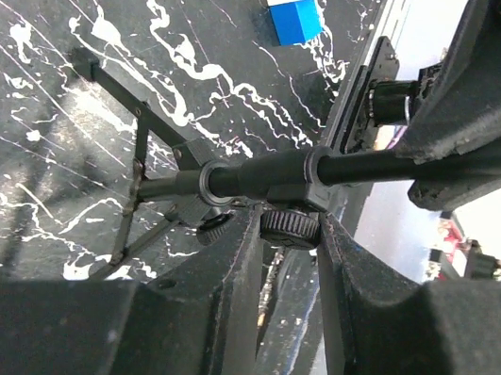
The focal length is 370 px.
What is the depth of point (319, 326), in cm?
7.6
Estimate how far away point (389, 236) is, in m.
0.646
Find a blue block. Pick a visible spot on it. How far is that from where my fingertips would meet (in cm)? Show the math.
Where the fingertips would meet: pixel (290, 215), depth ~ 14.9 cm
Blue block: pixel (296, 19), depth ~ 34.5 cm
Ahead = object depth - fingertip depth = 34.5 - 14.9 = 19.6 cm
Right of the fingertips ~ 0.4 cm
Down from the fingertips ~ -16.0 cm
Total distance = sqrt(ahead**2 + right**2 + down**2) = sqrt(19.6**2 + 0.4**2 + (-16.0)**2) = 25.3 cm
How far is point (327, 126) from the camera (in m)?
0.457
